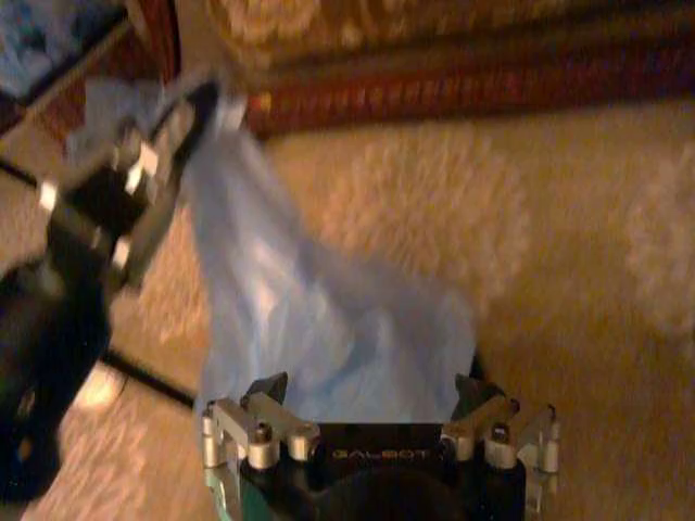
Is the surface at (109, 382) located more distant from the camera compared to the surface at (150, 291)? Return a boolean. false
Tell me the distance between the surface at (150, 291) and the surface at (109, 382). 18.5 centimetres
